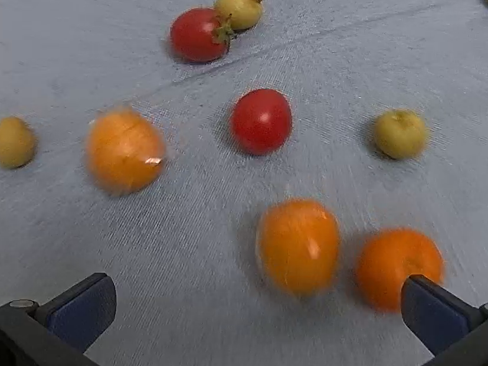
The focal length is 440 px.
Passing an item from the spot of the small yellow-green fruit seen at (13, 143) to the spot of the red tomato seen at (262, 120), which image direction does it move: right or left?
right

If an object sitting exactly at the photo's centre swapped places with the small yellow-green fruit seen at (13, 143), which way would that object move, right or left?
left

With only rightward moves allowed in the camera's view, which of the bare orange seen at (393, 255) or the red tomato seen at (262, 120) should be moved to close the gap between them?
the red tomato

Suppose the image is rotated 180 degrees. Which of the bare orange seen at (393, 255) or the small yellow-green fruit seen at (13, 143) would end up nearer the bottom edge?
the small yellow-green fruit

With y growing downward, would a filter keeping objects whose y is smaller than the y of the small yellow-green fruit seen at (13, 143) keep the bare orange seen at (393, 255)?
no

